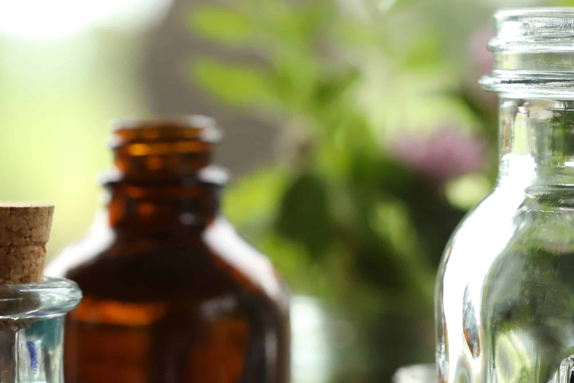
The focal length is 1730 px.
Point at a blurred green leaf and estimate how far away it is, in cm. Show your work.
Pixel: (237, 84)
Endpoints: (192, 66), (278, 101)
Span in the image = sqrt((278 - 192)^2 + (101 - 66)^2) = 93 px
Real span ≈ 2.6 cm
Depth = focal length * real span / span in the image = 1730 * 2.6 / 93 = 48.4 cm
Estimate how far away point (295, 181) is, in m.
0.445
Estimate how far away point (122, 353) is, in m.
0.342
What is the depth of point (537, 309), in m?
0.295
